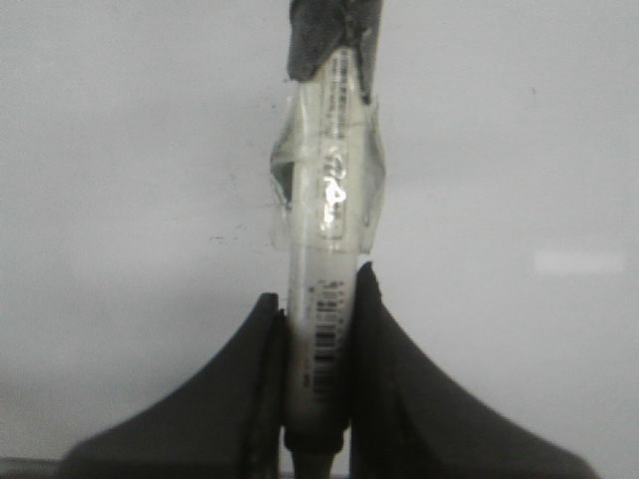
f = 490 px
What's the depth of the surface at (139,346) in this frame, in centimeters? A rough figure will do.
It's 26 cm away.
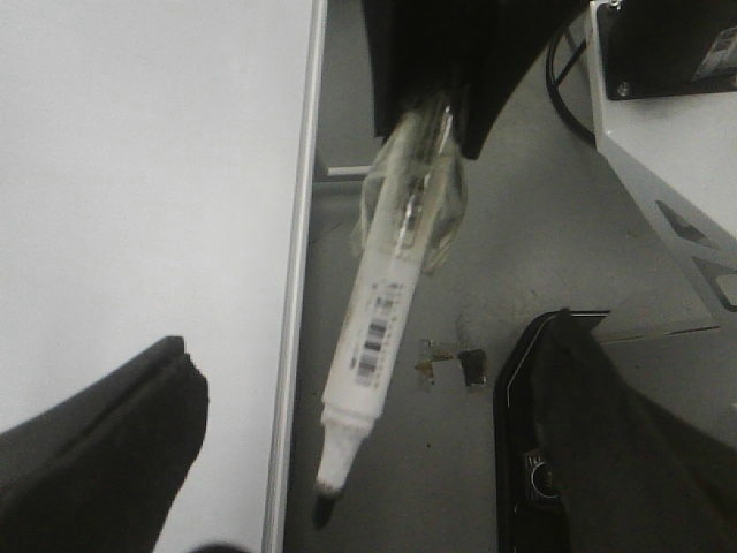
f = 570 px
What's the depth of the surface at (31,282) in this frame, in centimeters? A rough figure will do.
It's 31 cm away.
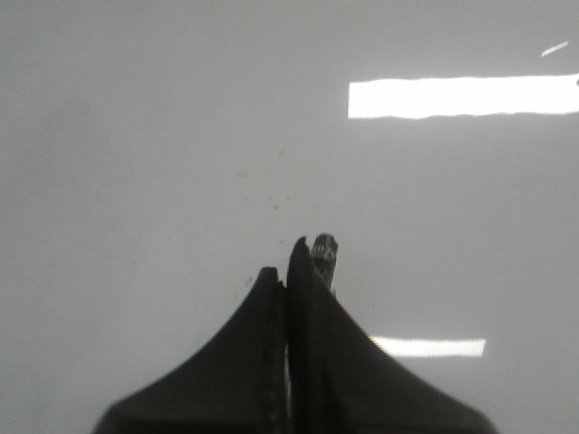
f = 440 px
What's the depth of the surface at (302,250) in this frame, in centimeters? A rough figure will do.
It's 12 cm away.
